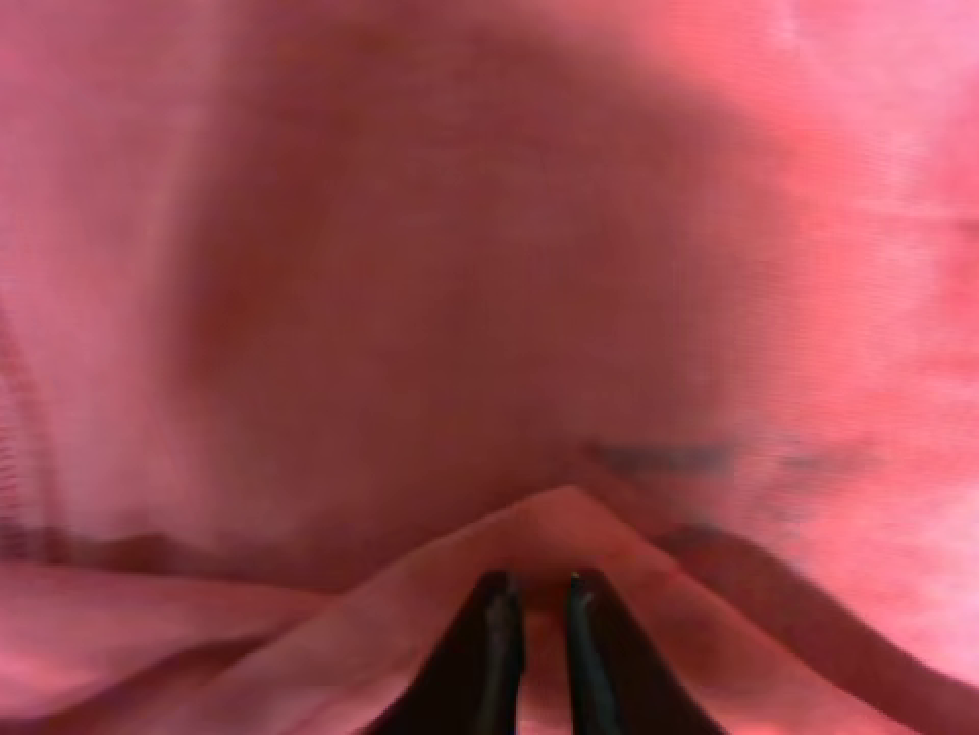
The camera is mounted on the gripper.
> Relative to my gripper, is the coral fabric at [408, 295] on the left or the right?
Left, as far as I can tell.
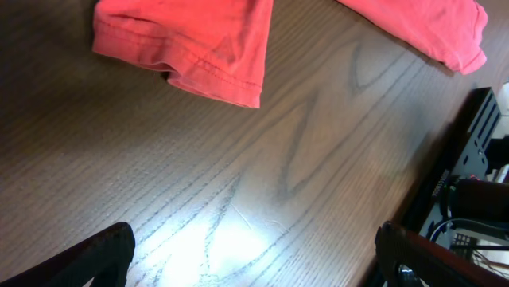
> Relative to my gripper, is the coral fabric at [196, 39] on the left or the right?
Left, as far as I can tell.
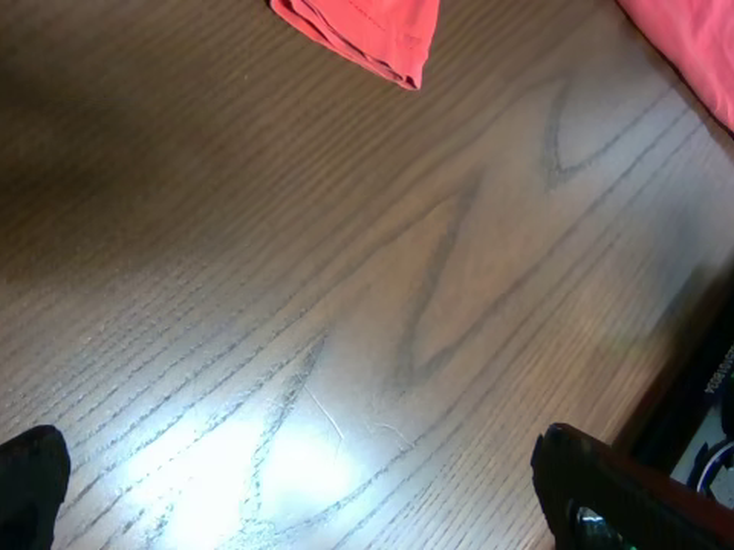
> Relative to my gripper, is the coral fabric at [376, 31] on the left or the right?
Right, as far as I can tell.
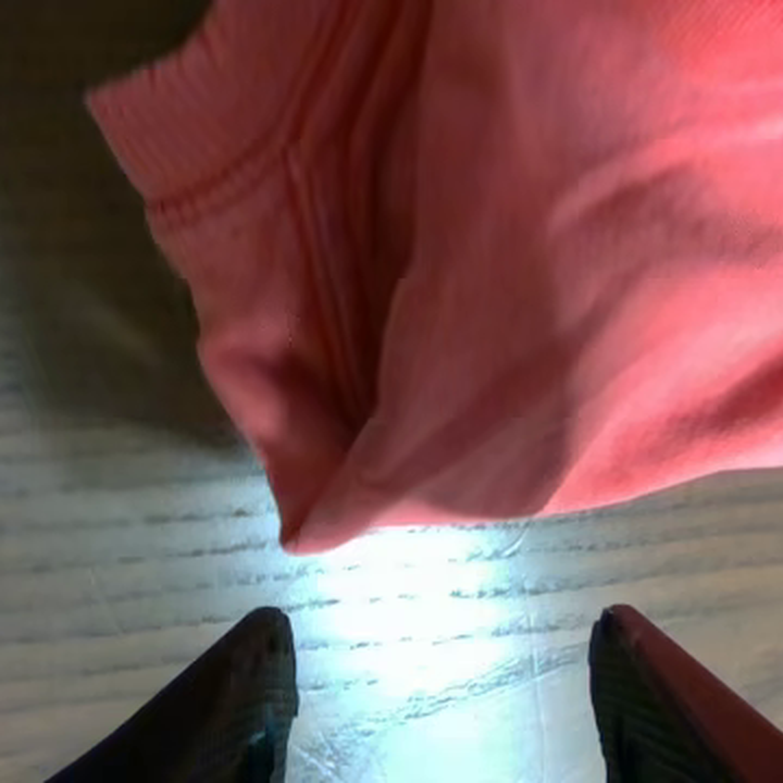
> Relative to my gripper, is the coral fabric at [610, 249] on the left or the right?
Right, as far as I can tell.
